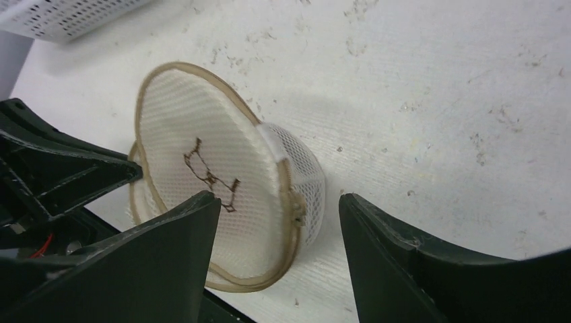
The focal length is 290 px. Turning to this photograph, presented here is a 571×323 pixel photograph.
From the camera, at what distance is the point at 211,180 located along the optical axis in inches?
7.74

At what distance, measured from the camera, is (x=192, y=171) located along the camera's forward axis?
0.682 feet

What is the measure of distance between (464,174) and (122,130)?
422 mm

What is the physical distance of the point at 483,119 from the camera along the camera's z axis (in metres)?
0.253

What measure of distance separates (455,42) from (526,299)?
0.295 metres

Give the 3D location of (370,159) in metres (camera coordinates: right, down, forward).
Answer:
(0.083, -0.001, 0.282)

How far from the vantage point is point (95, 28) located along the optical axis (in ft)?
1.547

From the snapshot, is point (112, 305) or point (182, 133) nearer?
point (112, 305)

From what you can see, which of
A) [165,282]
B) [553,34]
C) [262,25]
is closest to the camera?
[165,282]

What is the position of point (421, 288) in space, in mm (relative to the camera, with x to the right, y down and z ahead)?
(30, 28, 64)

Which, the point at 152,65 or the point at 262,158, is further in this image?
the point at 152,65

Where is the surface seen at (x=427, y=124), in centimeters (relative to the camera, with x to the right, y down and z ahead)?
(13.3, -3.4, 26.8)

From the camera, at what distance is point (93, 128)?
17.23 inches

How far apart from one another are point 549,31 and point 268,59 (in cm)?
26.4

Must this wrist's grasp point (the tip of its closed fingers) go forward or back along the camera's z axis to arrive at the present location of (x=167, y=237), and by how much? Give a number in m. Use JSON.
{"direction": "back", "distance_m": 0.062}

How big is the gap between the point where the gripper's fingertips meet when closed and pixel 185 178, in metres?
0.097

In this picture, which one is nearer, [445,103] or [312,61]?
[445,103]

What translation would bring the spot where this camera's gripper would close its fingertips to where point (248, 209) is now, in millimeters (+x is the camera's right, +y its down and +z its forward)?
(-19, 12, 32)

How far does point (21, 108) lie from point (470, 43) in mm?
404

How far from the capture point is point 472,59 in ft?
0.867

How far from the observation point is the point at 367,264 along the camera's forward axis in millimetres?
102

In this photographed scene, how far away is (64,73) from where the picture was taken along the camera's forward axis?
489 millimetres

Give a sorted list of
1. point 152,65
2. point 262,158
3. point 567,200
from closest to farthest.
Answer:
1. point 262,158
2. point 567,200
3. point 152,65

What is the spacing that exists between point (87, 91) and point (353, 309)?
1.602ft

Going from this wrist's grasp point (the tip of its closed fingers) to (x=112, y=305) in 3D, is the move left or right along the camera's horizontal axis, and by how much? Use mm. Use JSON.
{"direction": "left", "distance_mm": 33}

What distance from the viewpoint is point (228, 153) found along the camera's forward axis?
17.6 centimetres

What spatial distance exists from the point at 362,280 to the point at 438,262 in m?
0.057
